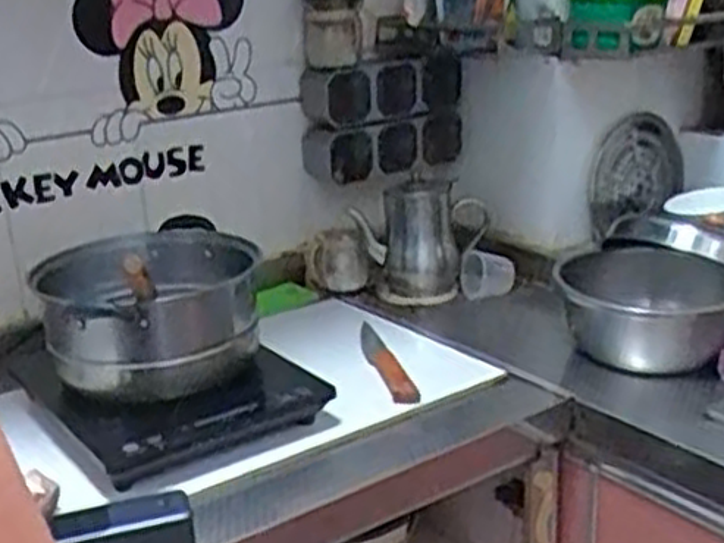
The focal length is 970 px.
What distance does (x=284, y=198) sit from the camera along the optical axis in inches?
62.30

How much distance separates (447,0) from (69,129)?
0.609 metres

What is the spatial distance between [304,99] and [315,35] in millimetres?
100

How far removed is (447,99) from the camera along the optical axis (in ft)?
5.347

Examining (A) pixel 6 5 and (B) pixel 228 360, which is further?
(A) pixel 6 5

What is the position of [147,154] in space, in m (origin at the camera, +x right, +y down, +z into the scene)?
(-0.324, -0.176, 1.461)

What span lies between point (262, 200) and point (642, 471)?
0.737 meters

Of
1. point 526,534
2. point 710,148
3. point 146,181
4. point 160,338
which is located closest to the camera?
point 160,338

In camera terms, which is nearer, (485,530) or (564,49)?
(485,530)

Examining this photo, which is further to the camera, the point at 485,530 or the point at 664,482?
the point at 485,530

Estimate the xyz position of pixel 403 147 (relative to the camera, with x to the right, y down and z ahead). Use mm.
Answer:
(74, -223, 1755)

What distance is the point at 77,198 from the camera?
1.404 m

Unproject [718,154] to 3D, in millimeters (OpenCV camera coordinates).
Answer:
(621, -203, 1718)

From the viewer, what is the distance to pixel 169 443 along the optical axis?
101.7cm

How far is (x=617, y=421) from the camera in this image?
1.148m

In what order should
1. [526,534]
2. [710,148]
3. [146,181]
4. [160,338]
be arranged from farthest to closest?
[710,148] → [146,181] → [526,534] → [160,338]

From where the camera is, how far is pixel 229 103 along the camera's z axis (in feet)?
5.019

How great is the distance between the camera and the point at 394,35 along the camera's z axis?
5.265 ft

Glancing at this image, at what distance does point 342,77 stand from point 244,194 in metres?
0.248

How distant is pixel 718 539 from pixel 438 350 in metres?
0.438

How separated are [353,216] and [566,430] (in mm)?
538

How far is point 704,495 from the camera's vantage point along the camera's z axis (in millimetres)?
1076

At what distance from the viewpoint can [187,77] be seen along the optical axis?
149.7cm
